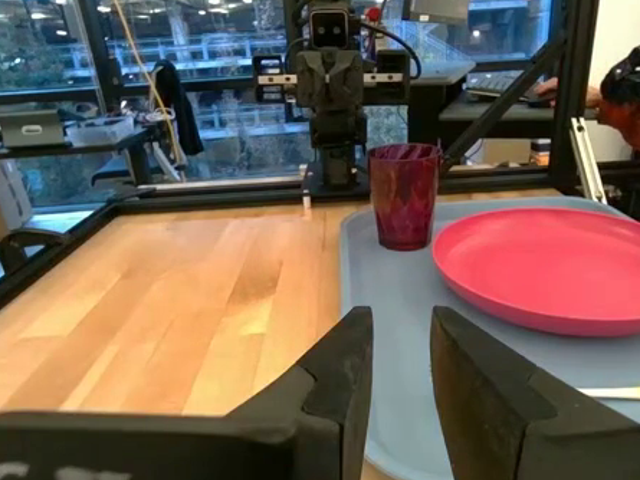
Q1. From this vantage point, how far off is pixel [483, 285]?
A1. 456 millimetres.

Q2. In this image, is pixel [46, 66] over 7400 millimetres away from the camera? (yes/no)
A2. No.

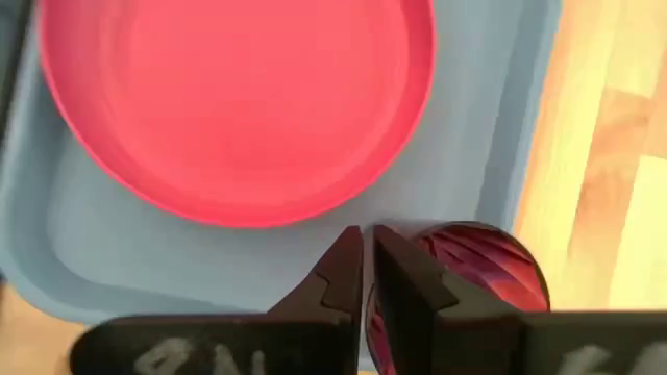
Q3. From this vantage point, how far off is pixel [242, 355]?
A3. 34 millimetres.

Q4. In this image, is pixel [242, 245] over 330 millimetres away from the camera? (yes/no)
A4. No.

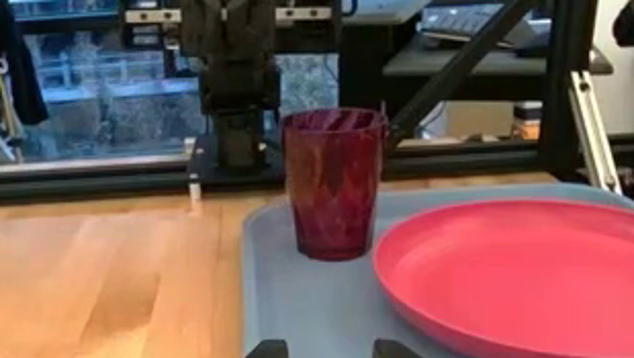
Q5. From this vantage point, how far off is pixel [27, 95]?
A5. 2922 millimetres.

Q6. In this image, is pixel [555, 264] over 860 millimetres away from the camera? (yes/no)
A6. No.

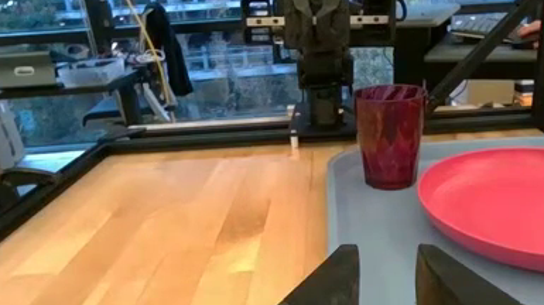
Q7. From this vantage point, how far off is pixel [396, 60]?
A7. 1111 millimetres.

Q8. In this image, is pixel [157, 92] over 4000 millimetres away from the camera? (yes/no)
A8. No.

